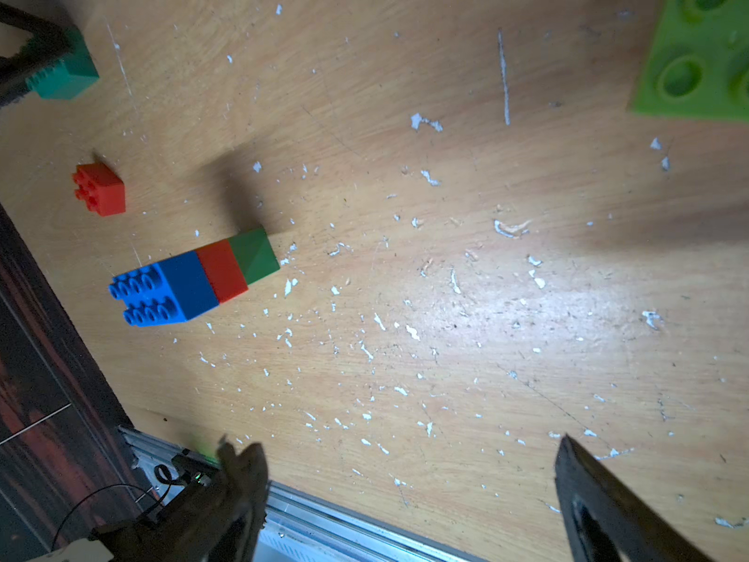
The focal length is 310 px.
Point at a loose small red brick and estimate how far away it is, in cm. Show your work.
Location: (99, 187)
Endpoints: (74, 193), (124, 186)
Apparent size = sqrt((124 - 74)**2 + (193 - 186)**2) = 50 px
Real size ~ 4.5 cm
Depth = focal length * real size / apparent size = 310 * 4.5 / 50 = 27.9 cm
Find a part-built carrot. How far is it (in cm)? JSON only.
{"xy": [736, 66], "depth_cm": 7.3}
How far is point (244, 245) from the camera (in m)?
0.205
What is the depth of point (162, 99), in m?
0.223
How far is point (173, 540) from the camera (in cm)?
6.5
